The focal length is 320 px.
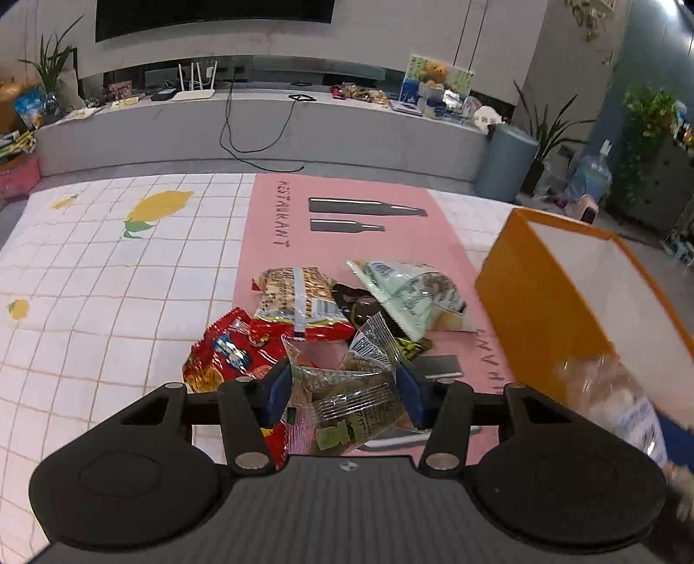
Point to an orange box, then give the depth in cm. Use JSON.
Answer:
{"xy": [534, 304], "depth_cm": 26.1}

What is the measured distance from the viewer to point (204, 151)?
128.5 cm

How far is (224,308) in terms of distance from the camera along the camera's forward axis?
0.286 meters

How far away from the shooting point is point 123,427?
0.203 feet

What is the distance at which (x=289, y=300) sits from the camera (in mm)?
246

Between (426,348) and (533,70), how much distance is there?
198.3 centimetres

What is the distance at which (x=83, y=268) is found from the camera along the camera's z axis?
28.3 cm

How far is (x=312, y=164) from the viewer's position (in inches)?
56.01

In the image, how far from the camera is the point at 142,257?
31.2 centimetres

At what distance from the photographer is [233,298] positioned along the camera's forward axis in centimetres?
29.5

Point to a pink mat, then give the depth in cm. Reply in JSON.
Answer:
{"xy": [249, 253], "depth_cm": 34.3}

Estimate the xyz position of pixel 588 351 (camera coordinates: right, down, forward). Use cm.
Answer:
(18.3, 4.6, 19.4)

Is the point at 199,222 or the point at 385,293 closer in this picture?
the point at 385,293

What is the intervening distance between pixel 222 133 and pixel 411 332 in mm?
1374

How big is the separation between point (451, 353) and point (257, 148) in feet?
4.445

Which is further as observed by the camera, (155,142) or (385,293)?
(155,142)

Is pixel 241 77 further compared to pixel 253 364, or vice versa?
pixel 241 77

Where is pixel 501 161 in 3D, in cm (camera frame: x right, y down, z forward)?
(73.0, -61.5, 133.7)

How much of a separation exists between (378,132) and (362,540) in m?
1.530
